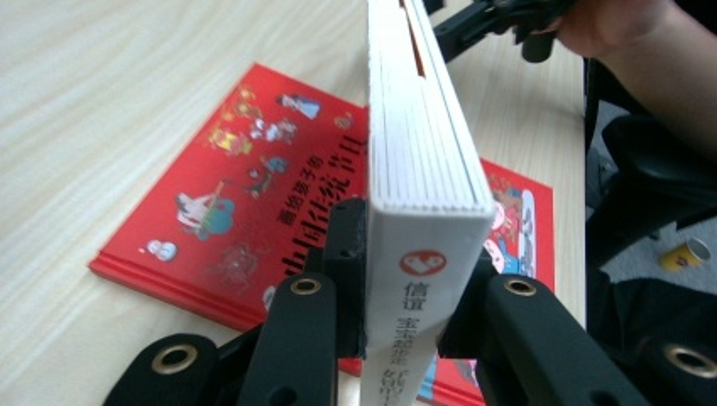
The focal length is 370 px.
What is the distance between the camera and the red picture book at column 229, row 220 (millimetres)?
Maybe 200 millimetres.
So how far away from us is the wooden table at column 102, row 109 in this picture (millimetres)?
The wooden table at column 102, row 109 sits about 230 millimetres away.
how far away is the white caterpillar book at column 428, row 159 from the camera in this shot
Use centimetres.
Depth: 6.1 centimetres.
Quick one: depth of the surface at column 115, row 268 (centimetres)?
17.4 centimetres from the camera.
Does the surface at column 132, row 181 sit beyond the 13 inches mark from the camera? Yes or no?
no
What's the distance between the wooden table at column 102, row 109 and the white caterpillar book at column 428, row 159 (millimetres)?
It comes to 248 millimetres.
